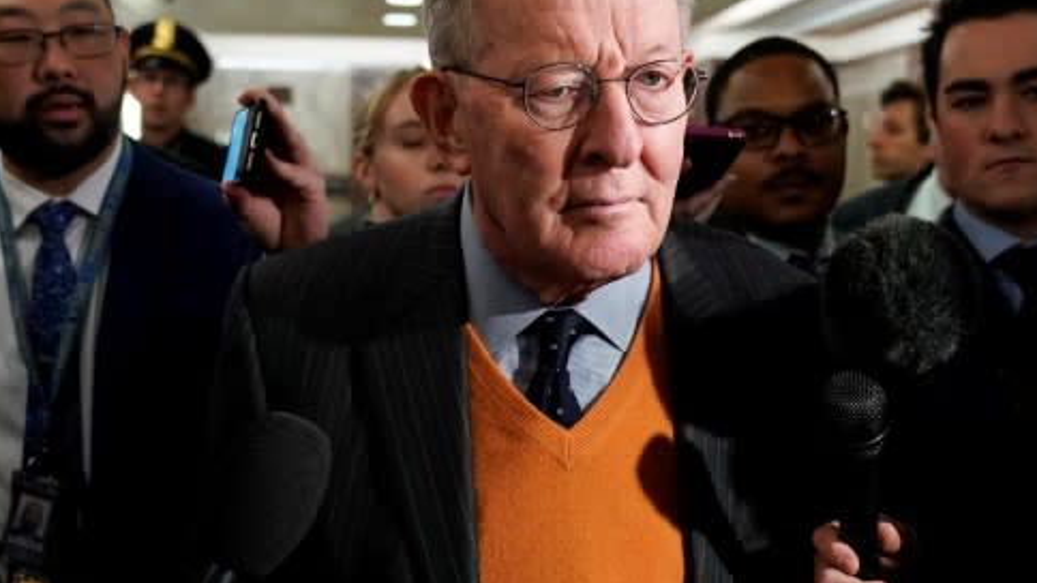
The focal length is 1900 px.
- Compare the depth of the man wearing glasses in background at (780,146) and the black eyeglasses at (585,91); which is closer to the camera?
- Comparing the man wearing glasses in background at (780,146) with the black eyeglasses at (585,91), the nearer to the camera is the black eyeglasses.
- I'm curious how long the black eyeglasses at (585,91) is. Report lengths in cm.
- The span of the black eyeglasses at (585,91) along its longest direction is 15.6 cm.
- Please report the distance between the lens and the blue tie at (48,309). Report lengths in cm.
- Measured from the camera, the blue tie at (48,309) is 175.1 cm away.
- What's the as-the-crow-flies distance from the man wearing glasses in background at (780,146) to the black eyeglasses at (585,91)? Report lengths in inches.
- The distance separating the man wearing glasses in background at (780,146) and the black eyeglasses at (585,91) is roughly 34.5 in.
